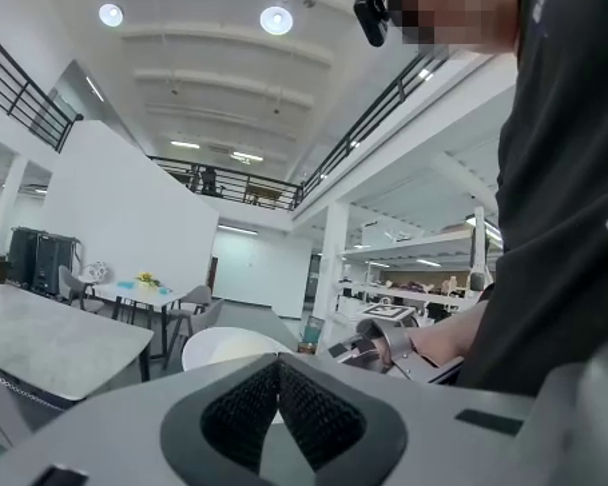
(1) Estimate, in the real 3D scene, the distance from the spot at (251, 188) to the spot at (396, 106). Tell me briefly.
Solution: I'd say 4.02 meters.
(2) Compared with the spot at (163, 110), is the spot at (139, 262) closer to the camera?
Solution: yep
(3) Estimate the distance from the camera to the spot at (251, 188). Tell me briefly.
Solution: Roughly 5.25 meters from the viewpoint.
